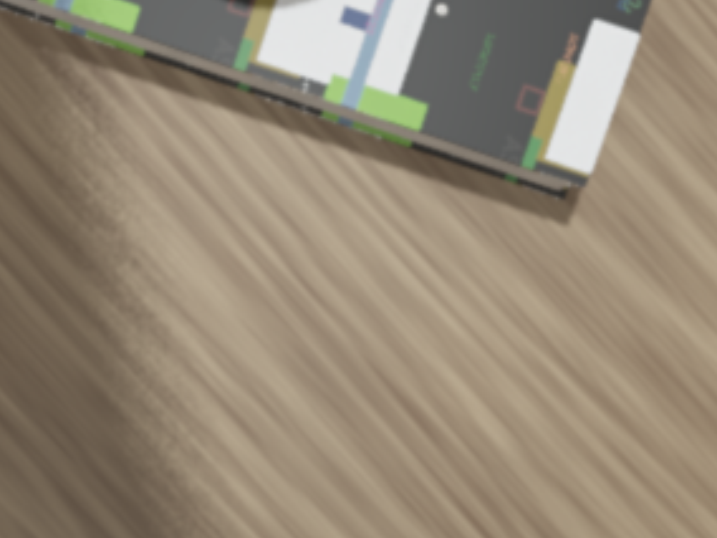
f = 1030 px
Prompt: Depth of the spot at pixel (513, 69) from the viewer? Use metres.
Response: 0.221 m

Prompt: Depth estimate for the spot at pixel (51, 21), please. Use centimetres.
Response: 23.2 cm

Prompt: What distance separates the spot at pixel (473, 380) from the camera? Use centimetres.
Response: 23.2 cm

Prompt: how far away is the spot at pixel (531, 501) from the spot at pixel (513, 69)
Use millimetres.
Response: 93 mm

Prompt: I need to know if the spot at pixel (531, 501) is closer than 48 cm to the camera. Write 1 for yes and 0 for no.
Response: 1

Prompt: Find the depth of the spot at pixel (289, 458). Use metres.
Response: 0.228 m

